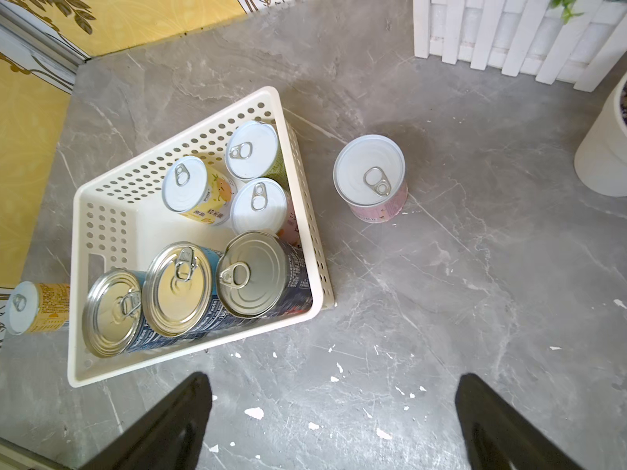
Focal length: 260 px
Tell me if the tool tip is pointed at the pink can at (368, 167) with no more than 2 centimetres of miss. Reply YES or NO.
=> NO
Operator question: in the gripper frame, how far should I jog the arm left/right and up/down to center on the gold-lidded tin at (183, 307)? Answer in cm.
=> It's 13.8 centimetres to the left and 8.2 centimetres down.
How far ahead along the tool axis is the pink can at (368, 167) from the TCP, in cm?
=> 21.6 centimetres along the approach axis.
